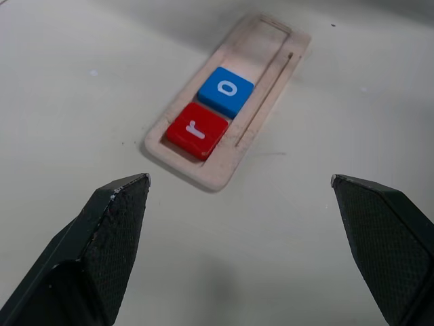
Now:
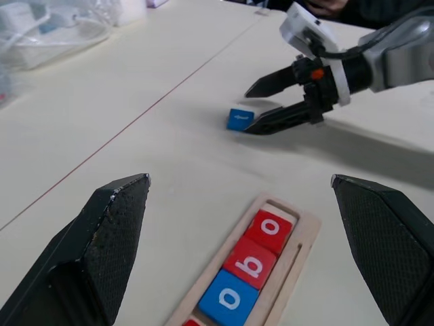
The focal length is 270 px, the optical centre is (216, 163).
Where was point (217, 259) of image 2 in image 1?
[213, 61]
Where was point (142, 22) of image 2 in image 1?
out of view
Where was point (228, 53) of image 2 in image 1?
out of view
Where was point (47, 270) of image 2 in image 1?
on the gripper
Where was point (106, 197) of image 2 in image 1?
on the gripper
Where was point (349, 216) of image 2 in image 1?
on the gripper
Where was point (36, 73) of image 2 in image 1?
out of view
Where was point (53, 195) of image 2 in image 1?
out of view
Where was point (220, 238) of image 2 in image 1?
[215, 45]
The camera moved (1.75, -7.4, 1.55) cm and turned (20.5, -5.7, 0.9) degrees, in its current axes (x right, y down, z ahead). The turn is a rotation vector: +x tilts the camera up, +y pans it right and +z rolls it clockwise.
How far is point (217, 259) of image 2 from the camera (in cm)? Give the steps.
Match in image 1: (213, 61)
Lens distortion: small
Corrected for the turn = (213, 61) rotated by (-20.5, 5.7, -0.9) degrees = (239, 162)
Shift in y = 162 - 259 = -97 px
Pixels from centre = 162 - 163 = -1 px
Depth = (focal length * move down - pixels from centre * move ahead) / shift = (270 * (-7.4) - (-1) * 1.55) / (-97) = (-1998 - (-1.55)) / (-97) = -1996.45 / (-97) = 20.6 cm
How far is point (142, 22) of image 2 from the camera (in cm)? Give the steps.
Match in image 1: out of view, so can't triangulate
Depth by eye: about 51.6 cm
